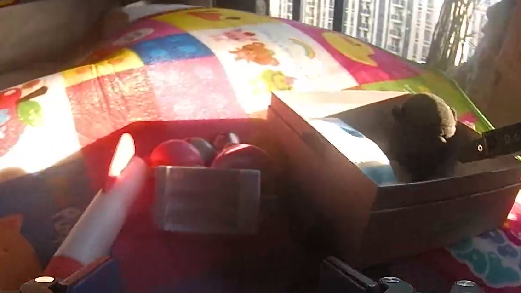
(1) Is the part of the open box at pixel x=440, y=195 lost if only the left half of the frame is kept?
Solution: Yes
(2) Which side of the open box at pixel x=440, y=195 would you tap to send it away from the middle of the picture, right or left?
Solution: Left
